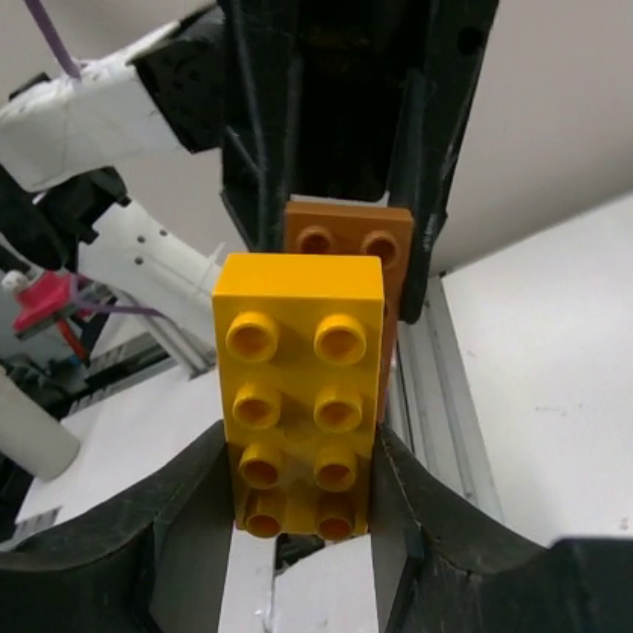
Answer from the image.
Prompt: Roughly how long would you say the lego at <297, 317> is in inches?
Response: 2.5

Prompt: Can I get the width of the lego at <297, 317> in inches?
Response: 1.2

